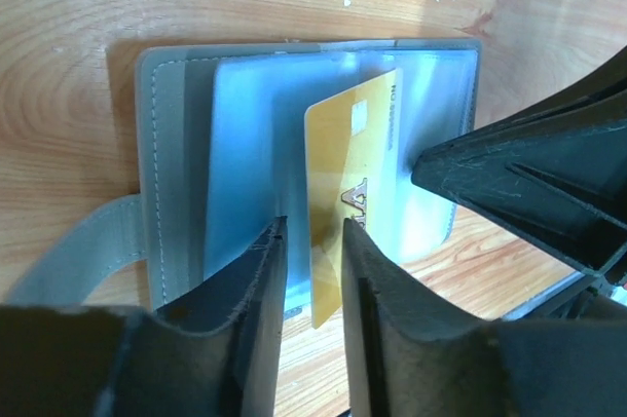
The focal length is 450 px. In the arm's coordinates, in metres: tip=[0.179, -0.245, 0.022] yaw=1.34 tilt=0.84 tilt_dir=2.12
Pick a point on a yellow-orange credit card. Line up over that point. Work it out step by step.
Yellow-orange credit card: pixel (349, 121)
Going straight down, the gripper lands at: (310, 225)
Gap right in the picture ≈ 0.016 m
Gap up in the picture ≈ 0.033 m
Picture right, in the arm's axes = (cos(yaw), sin(yaw)) = (cos(1.34), sin(1.34)) = (0.229, 0.973)
Picture up, in the arm's axes = (-sin(yaw), cos(yaw)) = (-0.973, 0.229)
Move = gap right × picture right + gap up × picture up = 0.016 × (0.229, 0.973) + 0.033 × (-0.973, 0.229) = (-0.028, 0.023) m
Goal = tip + move = (0.179, -0.245) + (-0.028, 0.023) = (0.151, -0.222) m
Length of the move = √((-0.028)² + 0.023²) = 0.036 m
Lined up before moving (within 0.02 m)? 0.036 ≥ 0.02, so no
